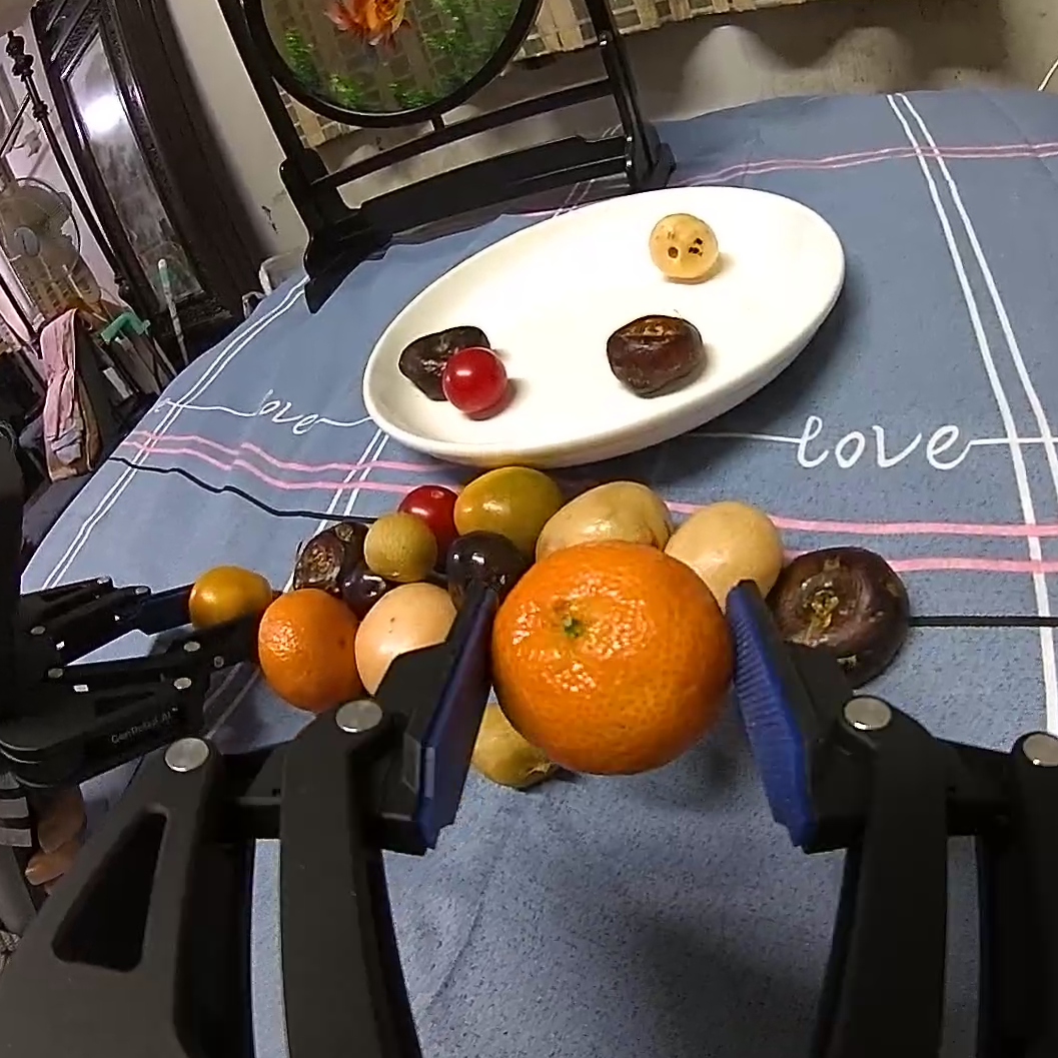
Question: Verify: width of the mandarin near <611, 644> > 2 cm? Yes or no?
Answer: yes

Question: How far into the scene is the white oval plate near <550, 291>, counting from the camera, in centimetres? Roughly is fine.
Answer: 38 cm

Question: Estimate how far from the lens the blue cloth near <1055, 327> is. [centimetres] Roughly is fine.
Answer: 22 cm

